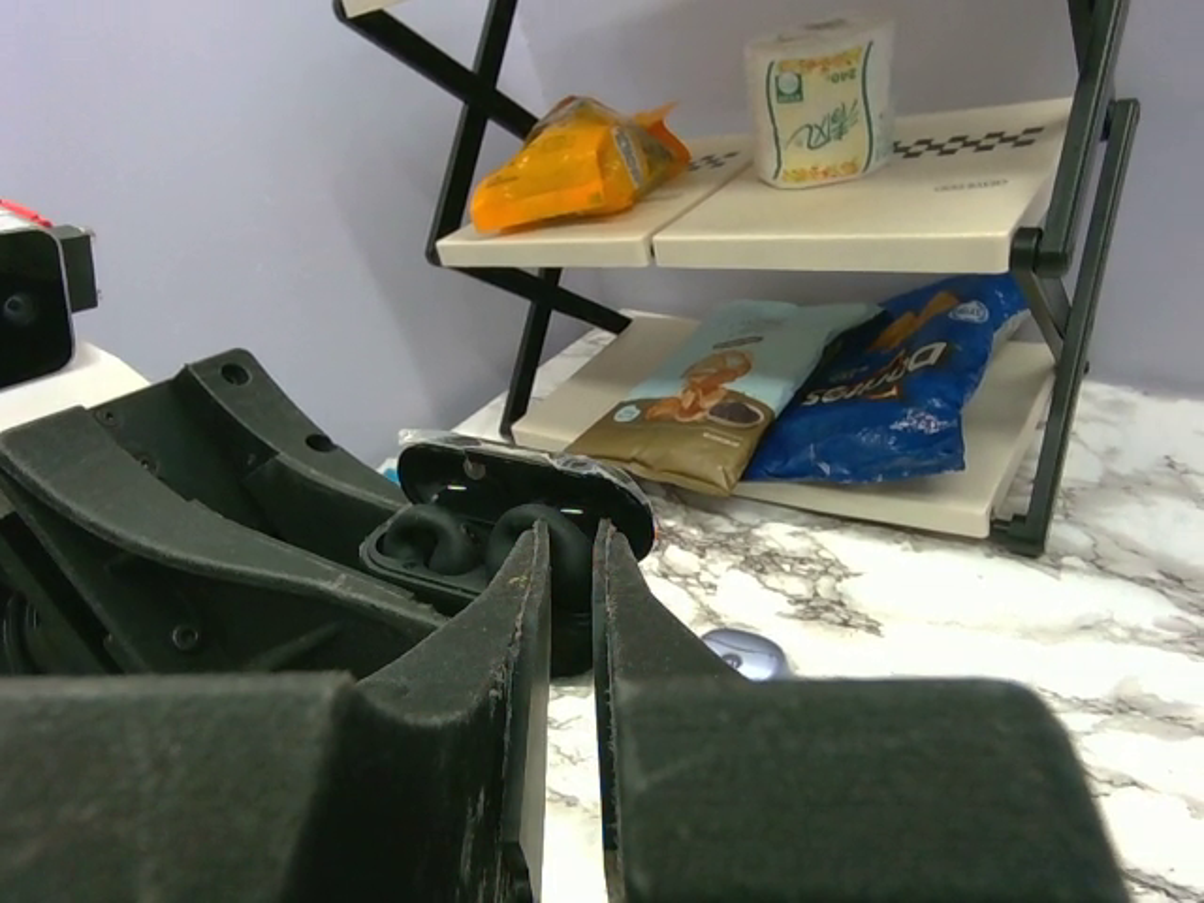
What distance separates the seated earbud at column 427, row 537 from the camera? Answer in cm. 16.7 cm.
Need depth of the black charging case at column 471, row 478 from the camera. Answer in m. 0.168 m.
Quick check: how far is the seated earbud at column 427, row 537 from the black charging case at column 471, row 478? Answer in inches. 0.6 in.
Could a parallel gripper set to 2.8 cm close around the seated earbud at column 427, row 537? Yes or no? Yes.
